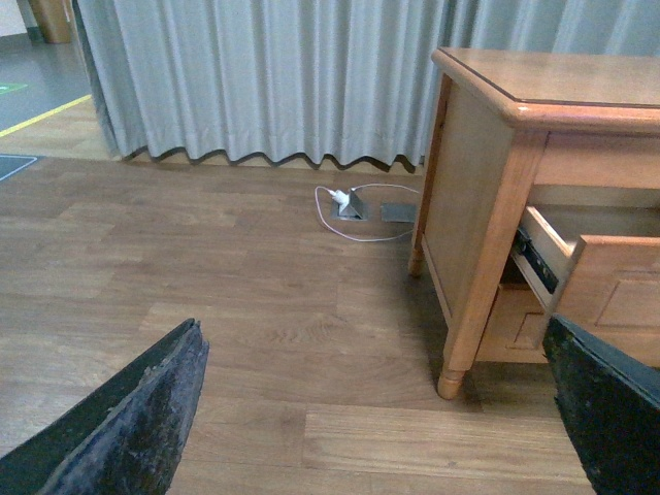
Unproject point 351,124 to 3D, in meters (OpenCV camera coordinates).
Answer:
(0.077, -0.459, 1.462)

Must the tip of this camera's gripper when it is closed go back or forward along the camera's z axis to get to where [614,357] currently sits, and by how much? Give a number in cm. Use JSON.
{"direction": "back", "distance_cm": 2.2}

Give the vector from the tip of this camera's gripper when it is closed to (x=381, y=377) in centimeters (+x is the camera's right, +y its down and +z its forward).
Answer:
(8.7, 21.1, 66.3)

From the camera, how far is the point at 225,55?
1338 millimetres

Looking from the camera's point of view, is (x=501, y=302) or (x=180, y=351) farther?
(x=501, y=302)

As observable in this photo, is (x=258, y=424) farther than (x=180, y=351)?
Yes

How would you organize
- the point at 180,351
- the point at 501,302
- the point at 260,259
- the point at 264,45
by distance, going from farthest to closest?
1. the point at 264,45
2. the point at 260,259
3. the point at 501,302
4. the point at 180,351

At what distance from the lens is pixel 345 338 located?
2.785 feet

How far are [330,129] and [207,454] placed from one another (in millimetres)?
1160

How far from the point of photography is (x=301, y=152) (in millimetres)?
1539

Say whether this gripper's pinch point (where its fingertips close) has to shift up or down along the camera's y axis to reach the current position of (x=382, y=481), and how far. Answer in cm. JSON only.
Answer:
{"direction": "down", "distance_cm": 31.4}

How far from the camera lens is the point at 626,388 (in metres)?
0.07

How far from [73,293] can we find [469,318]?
0.86 metres

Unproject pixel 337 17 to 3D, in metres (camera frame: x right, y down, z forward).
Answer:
(0.026, -0.738, 1.277)

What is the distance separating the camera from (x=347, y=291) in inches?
38.47

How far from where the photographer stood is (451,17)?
4.095ft

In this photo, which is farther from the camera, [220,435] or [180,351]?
[220,435]

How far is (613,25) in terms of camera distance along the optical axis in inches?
45.07

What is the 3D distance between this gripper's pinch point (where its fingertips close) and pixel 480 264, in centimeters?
47.8

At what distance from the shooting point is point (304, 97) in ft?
4.67

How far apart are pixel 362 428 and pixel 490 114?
1.673ft

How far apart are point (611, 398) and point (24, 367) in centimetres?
94.1

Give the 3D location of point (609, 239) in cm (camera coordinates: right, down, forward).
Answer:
(26.2, -1.3, 38.1)

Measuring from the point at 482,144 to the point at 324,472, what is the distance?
0.52m

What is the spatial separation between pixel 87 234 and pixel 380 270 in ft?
2.66

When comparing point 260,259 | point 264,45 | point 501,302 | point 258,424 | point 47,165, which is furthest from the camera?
point 47,165

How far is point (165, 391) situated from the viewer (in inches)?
3.17
